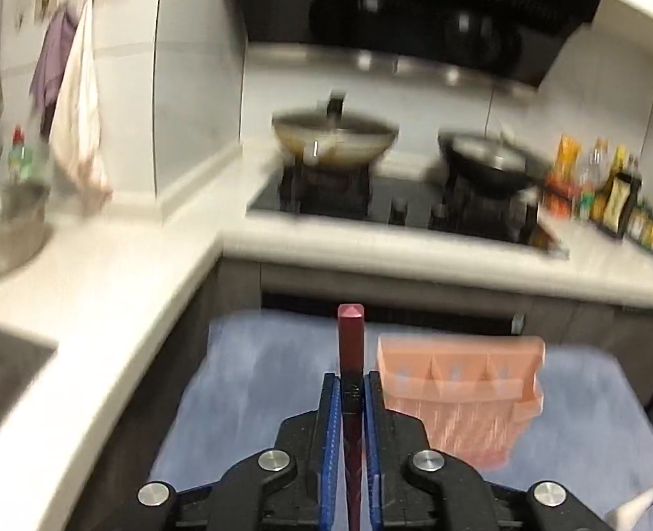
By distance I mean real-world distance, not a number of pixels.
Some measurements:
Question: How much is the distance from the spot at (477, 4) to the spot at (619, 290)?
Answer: 794 mm

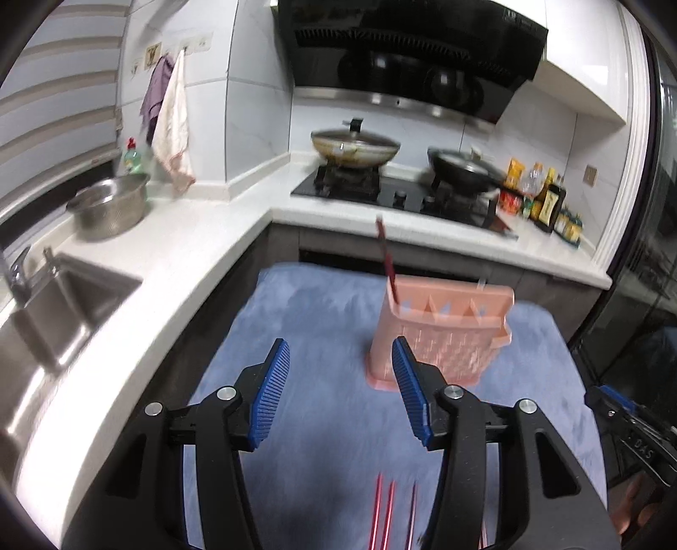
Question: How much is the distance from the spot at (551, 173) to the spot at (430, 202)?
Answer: 704 mm

